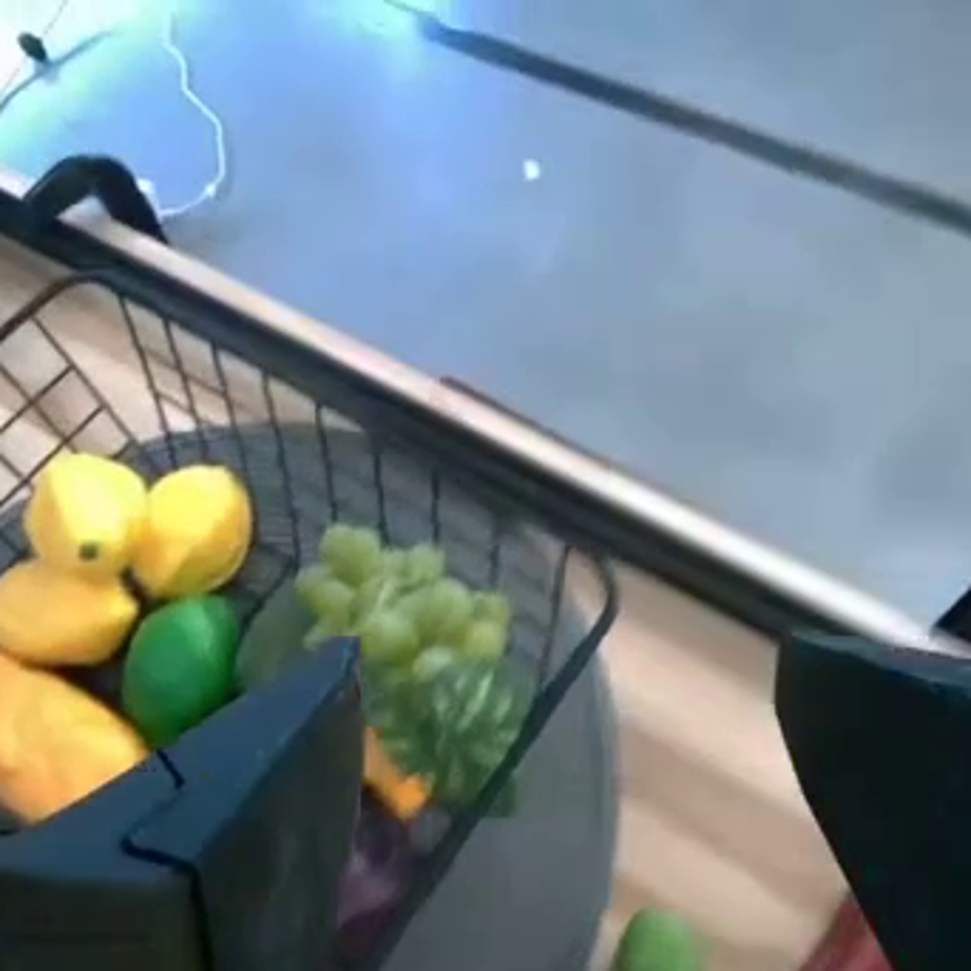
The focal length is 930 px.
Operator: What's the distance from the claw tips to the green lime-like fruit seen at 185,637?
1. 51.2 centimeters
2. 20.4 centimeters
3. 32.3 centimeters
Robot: 3
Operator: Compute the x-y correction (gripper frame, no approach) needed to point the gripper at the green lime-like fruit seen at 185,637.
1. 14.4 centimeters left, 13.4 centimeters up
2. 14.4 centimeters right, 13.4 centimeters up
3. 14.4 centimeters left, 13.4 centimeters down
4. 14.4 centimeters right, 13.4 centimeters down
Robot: 3
